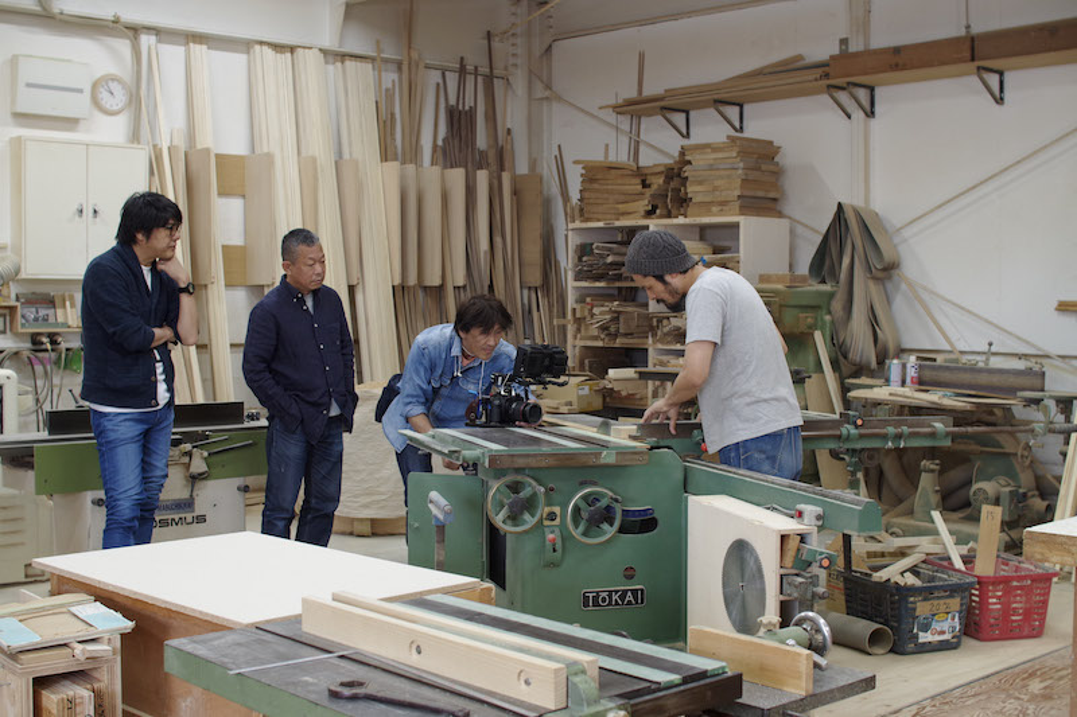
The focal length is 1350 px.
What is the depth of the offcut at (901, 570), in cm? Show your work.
Endpoints: (873, 580), (926, 555)
Real size ≈ 23.2 cm
Apparent size = √((926 − 873)² + (580 − 555)²) = 59 px
Distance from the camera = focal length × real size ÷ apparent size = 1350 × 23.2 ÷ 59 = 530.8 cm
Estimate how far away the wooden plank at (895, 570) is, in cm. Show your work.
Endpoints: (873, 580), (926, 555)
Real size ≈ 23.3 cm
Apparent size = √((926 − 873)² + (580 − 555)²) = 59 px
Distance from the camera = focal length × real size ÷ apparent size = 1350 × 23.3 ÷ 59 = 533.1 cm
